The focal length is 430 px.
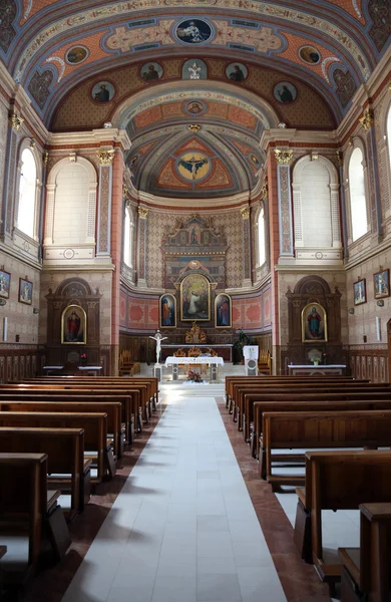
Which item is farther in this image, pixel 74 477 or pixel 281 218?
pixel 281 218

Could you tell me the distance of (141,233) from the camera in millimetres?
27953

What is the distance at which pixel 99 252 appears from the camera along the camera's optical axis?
20062 mm

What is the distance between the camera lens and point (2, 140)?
15859 millimetres

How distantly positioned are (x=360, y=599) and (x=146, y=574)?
1673mm

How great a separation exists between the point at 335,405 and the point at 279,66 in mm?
19004

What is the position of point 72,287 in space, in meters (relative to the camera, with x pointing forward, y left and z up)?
(19.83, 5.63, 0.62)

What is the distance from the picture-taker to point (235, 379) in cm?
1188

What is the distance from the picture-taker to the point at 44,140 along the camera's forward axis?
20391mm

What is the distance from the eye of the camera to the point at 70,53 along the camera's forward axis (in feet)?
62.2

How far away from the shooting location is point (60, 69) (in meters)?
19.4

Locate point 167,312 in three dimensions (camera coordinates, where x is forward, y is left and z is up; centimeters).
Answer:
(2792, 178, -74)

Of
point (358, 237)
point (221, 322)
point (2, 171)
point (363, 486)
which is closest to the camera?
point (363, 486)

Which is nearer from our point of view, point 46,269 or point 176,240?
point 46,269

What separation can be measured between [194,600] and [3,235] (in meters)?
15.3

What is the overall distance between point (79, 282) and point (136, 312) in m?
7.18

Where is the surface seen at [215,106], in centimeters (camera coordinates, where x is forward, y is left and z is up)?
(2298, -104, 1030)

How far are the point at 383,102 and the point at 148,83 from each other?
11.0 meters

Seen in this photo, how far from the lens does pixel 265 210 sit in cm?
2455

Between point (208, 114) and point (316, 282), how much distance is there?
1124 centimetres

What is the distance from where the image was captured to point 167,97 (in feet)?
71.7

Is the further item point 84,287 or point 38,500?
point 84,287

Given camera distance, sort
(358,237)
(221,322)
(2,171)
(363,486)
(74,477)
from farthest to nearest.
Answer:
(221,322) > (358,237) > (2,171) > (74,477) > (363,486)
